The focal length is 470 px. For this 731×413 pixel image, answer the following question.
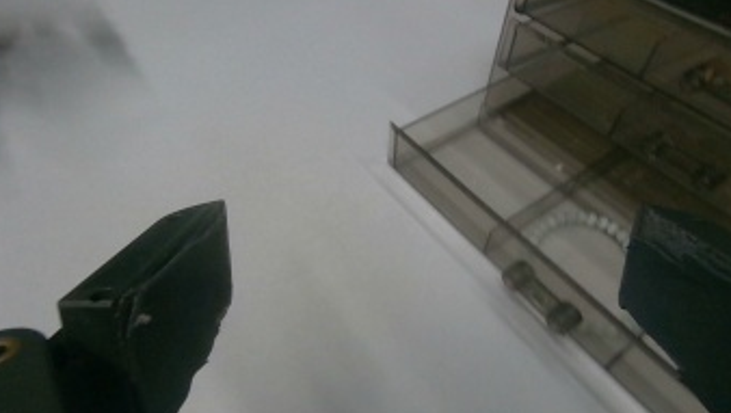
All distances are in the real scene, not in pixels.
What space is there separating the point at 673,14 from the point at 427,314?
6.46 inches

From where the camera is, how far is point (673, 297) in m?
0.08

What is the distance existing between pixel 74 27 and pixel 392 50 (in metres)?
0.25

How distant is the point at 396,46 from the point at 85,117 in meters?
0.22

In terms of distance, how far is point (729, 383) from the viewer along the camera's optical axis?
0.219 ft

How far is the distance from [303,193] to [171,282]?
18.7 cm

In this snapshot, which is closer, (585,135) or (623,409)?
(623,409)

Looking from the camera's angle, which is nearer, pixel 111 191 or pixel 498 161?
pixel 111 191

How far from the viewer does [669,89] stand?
200mm

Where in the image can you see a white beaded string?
[578,219]

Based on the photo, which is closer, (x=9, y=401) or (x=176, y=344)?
(x=9, y=401)

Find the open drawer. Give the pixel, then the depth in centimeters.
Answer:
[483,171], 27.1 centimeters

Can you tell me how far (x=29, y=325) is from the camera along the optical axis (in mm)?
203

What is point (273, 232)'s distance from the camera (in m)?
0.24

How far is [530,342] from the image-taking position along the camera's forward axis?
20.1 cm

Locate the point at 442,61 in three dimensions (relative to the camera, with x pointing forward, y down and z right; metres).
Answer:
(0.348, -0.108, 0.057)

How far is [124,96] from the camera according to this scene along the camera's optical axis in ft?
1.02

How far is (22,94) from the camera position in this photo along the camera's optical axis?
1.017 feet

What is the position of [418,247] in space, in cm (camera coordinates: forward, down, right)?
(23.4, 2.0, 2.6)
